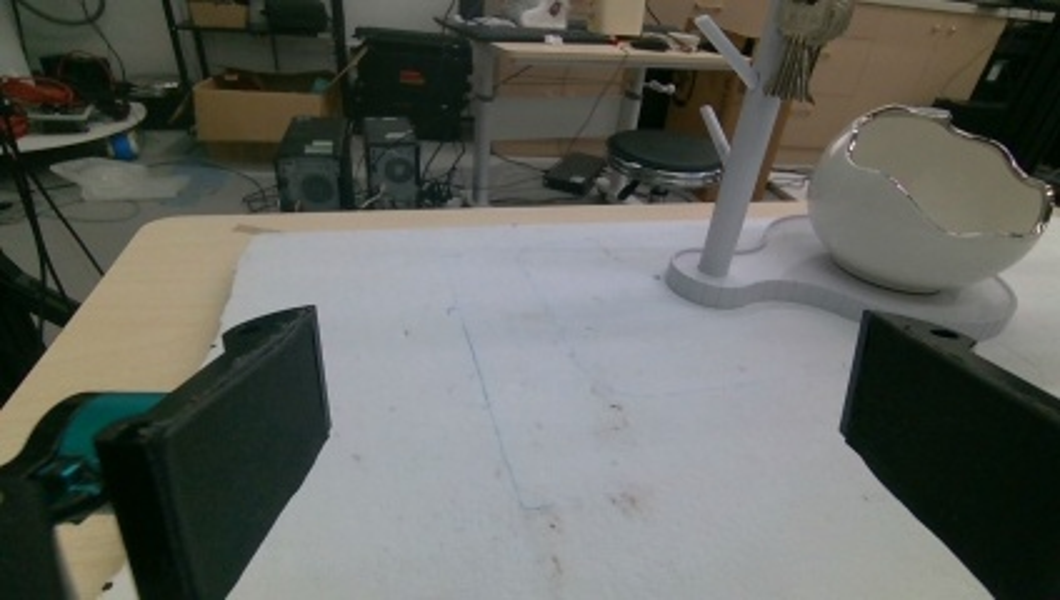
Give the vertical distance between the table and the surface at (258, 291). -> 0.000 m
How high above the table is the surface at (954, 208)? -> 0.063 m
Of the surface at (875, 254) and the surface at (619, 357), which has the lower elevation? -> the surface at (619, 357)
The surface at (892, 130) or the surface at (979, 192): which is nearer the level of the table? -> the surface at (979, 192)
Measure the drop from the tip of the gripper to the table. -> 0.117 m
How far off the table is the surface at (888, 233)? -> 0.064 m
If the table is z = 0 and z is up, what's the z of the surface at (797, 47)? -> 0.160 m
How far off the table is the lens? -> 0.181 m
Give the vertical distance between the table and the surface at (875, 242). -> 0.055 m
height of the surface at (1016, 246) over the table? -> 0.069 m
